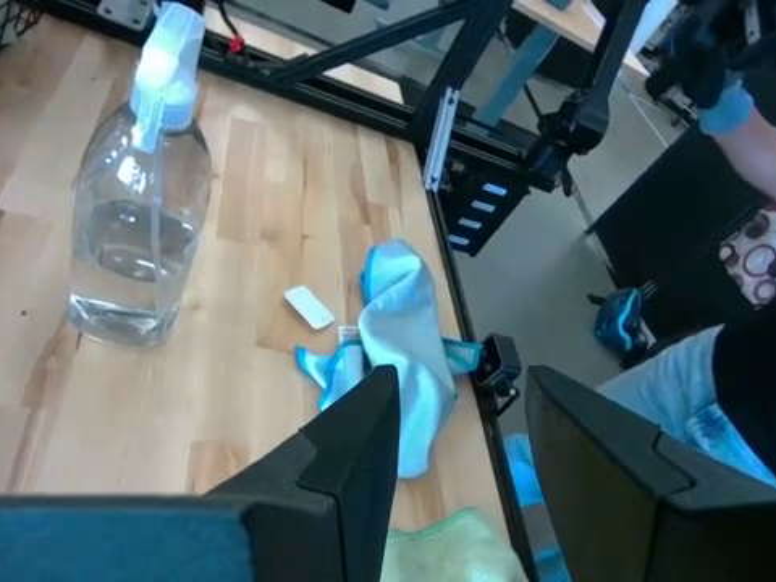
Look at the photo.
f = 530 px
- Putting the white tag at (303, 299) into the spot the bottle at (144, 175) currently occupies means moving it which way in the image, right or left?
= left
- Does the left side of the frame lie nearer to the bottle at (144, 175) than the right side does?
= yes
